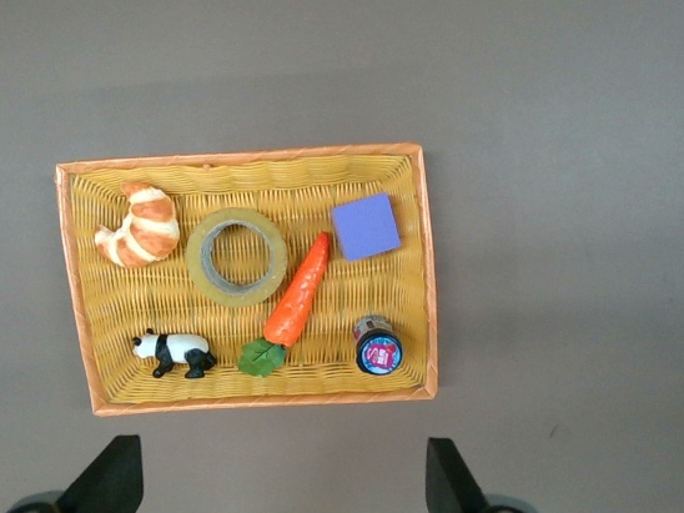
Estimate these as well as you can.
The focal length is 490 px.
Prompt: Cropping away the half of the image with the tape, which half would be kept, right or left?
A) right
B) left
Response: A)

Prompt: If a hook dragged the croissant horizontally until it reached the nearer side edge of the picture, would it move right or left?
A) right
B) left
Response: B)

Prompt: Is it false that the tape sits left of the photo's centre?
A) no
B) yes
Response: A)

